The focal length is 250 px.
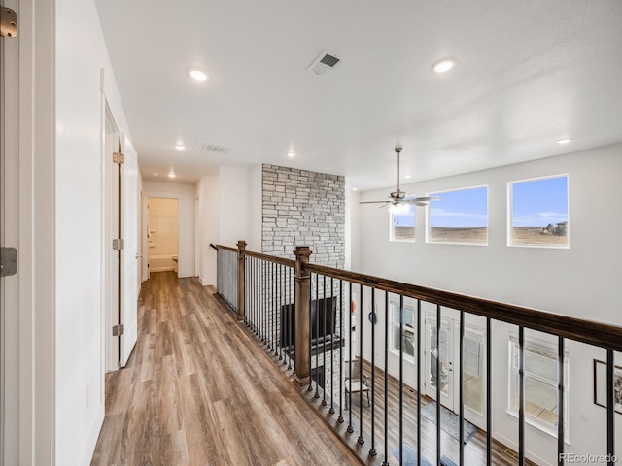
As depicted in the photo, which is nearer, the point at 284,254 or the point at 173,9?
the point at 173,9

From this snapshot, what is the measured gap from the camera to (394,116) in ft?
9.57

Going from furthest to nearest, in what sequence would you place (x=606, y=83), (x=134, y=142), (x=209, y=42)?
(x=134, y=142) → (x=606, y=83) → (x=209, y=42)

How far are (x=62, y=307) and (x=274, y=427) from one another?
1.38 m

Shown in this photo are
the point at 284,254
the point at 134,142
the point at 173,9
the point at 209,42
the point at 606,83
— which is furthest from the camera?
the point at 284,254

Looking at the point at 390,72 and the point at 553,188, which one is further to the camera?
the point at 553,188

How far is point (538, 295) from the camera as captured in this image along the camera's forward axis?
4344 mm

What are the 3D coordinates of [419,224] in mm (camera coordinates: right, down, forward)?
(2798, -213, 6535)

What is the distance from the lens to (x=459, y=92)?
239 centimetres

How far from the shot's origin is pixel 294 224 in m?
5.43

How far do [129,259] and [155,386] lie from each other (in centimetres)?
118

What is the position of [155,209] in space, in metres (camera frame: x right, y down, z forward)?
(-5.20, -0.80, 8.48)

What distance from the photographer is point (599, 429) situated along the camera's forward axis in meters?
3.55

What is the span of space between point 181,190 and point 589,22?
7658 mm

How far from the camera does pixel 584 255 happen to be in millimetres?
3814

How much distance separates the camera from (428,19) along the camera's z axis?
1.57 metres

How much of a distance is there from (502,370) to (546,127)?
4.08 meters

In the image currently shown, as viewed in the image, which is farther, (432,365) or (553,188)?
(432,365)

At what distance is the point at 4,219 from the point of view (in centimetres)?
81

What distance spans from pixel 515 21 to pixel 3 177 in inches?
103

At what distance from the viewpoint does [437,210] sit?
6.14m

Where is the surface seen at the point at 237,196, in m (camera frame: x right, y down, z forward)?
(-1.58, -0.79, 5.46)

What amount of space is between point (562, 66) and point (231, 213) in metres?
5.08
